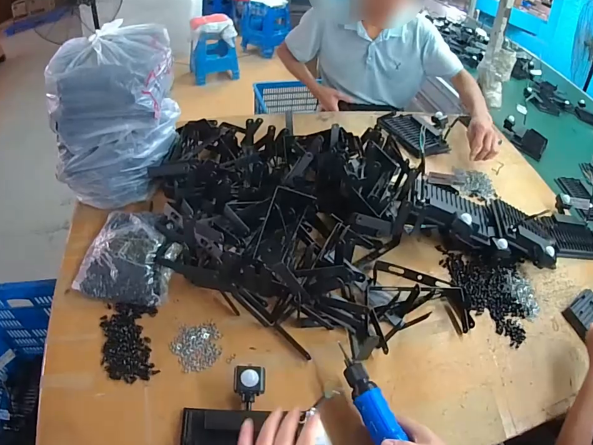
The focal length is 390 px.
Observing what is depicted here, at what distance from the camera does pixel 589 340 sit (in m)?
0.521

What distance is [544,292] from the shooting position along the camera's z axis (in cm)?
68.4

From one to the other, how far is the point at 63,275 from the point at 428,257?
0.701 metres

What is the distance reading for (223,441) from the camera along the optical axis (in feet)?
1.366

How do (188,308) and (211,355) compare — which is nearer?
(211,355)

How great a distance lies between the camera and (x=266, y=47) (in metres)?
3.427

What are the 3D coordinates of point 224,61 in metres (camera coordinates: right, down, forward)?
(-0.579, -1.354, 2.978)

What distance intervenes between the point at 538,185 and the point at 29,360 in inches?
60.22

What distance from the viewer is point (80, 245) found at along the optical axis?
659 millimetres

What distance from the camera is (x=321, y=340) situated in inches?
22.91

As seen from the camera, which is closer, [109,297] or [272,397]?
[272,397]

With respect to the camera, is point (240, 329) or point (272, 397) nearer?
point (272, 397)

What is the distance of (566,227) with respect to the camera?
804 millimetres

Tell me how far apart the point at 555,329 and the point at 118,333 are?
80.4 cm

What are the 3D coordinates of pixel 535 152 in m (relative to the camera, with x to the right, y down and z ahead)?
(0.803, -0.255, 1.110)

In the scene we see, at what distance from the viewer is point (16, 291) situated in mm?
698

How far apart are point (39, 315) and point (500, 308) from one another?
1028 millimetres

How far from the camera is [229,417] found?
1.446 ft

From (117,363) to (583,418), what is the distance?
729 millimetres

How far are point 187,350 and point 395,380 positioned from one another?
1.066 feet

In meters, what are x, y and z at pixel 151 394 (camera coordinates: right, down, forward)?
(-0.211, 0.247, 0.491)
